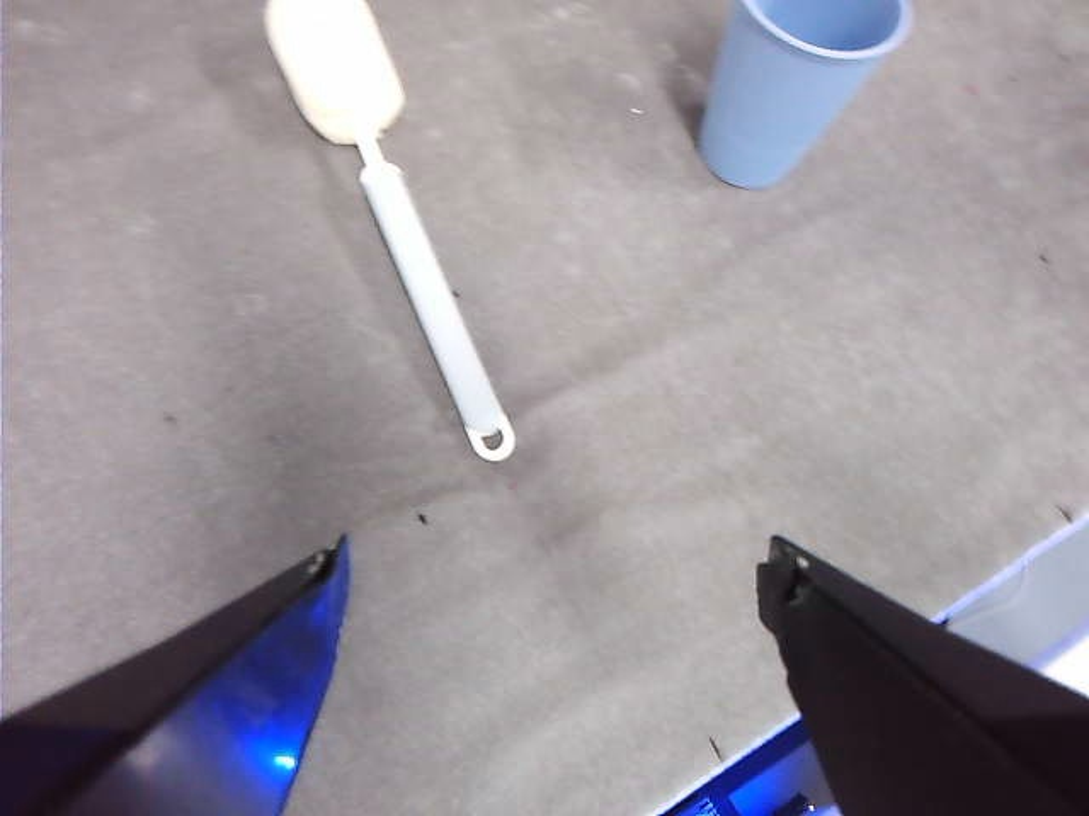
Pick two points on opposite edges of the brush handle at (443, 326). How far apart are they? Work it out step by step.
Real size ~ 17.0 cm
Opposite edges: (372, 160), (501, 460)
Apparent size = sqrt((501 - 372)**2 + (460 - 160)**2) = 327 px
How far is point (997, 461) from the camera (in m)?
0.398
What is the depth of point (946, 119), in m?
0.499
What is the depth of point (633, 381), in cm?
38.9
